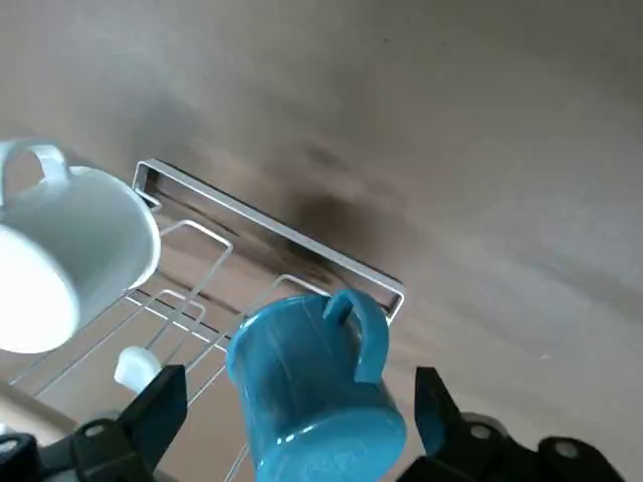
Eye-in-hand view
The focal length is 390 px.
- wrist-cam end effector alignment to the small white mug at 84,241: left by 0.098 m / up by 0.050 m
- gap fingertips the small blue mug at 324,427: 0.022 m
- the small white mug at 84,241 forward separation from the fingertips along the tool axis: 0.022 m
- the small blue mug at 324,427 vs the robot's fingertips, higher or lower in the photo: lower
